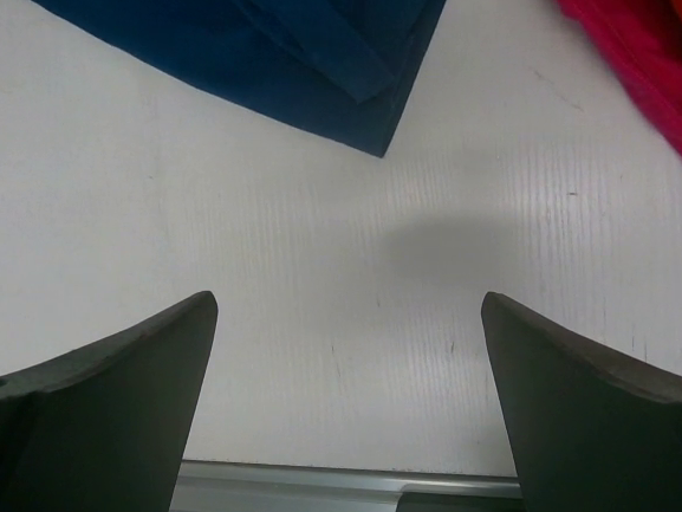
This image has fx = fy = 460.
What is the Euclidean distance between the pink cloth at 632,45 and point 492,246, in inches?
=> approximately 5.2 in
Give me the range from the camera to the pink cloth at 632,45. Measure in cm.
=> approximately 24.0 cm
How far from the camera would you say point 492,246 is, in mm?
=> approximately 289 mm
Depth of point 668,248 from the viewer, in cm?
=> approximately 26.2 cm
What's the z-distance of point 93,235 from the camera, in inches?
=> approximately 14.6 in
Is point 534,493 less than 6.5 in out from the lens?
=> yes
